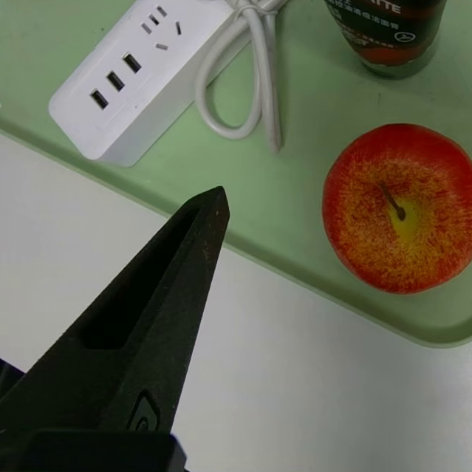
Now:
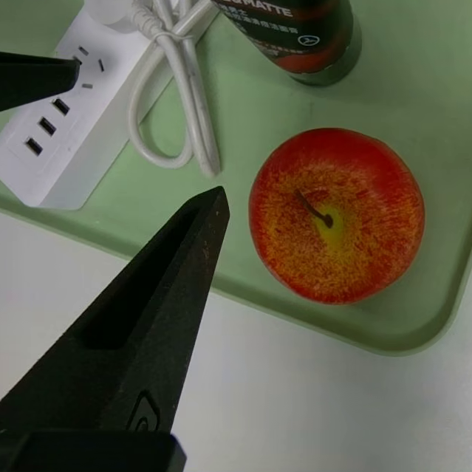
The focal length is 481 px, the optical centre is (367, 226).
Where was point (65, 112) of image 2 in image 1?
[136, 70]
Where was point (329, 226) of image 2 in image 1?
[402, 218]
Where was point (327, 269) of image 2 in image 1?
[397, 260]
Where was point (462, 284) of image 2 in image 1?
out of view
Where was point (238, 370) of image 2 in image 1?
[275, 342]
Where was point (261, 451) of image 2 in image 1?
[289, 421]
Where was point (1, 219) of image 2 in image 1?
[50, 166]
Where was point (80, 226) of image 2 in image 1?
[131, 183]
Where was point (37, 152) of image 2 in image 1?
[102, 106]
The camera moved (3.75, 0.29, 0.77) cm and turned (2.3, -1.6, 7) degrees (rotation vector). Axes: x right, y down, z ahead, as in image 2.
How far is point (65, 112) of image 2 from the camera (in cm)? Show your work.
Same point in image 1: (136, 70)
Lens distortion: small
Without the rotation = (136, 70) rotated by (-2.3, 1.6, -7) degrees = (139, 121)
Shift in x = 139 - 65 = 74 px
Pixels from centre = 139 - 367 = -228 px
Depth = (focal length * move right - pixels from centre * move ahead) / shift = (481 * 3.75 - (-228) * 0.77) / 74 = (1803.75 - (-175.56)) / 74 = 1979.31 / 74 = 26.7 cm
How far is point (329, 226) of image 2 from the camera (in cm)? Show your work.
Same point in image 1: (402, 218)
Lens distortion: small
Without the rotation = (402, 218) rotated by (-2.3, 1.6, -7) degrees = (415, 232)
Shift in x = 415 - 329 = 86 px
Pixels from centre = 415 - 367 = 48 px
Depth = (focal length * move right - pixels from centre * move ahead) / shift = (481 * 3.75 - 48 * 0.77) / 86 = (1803.75 - 36.96) / 86 = 1766.79 / 86 = 20.5 cm
